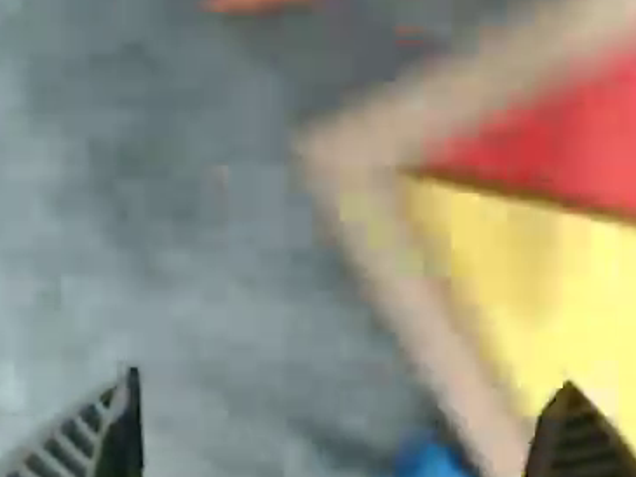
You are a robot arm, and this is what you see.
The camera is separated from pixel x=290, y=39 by 12 cm.
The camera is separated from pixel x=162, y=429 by 14 cm.
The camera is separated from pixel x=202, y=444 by 14 cm.
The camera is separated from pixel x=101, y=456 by 10 cm.
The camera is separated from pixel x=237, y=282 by 13 cm.
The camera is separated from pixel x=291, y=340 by 13 cm.
